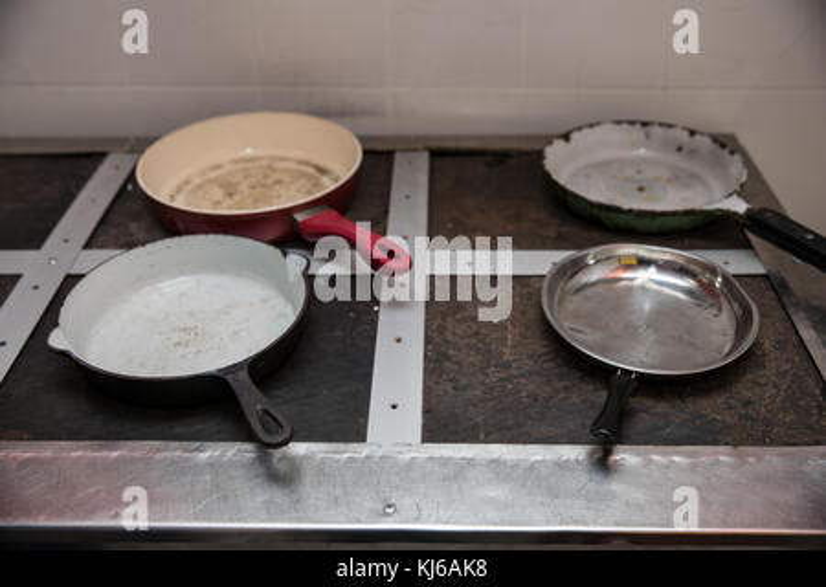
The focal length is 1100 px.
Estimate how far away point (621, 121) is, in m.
1.402
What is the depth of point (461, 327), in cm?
115.6
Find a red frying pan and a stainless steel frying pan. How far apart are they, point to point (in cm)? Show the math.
Red frying pan: at (261, 182), depth ~ 136.6 cm
Stainless steel frying pan: at (647, 316), depth ~ 116.8 cm
Difference in the image plane ~ 46.4 cm
Depth difference = 136.6 - 116.8 = 19.8 cm
Total distance = sqrt(difference in the image plane**2 + depth difference**2) = sqrt(46.4**2 + 19.8**2) = 50.4 cm
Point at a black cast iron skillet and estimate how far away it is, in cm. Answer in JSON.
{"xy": [189, 323], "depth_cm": 116.1}
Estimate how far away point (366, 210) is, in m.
1.337
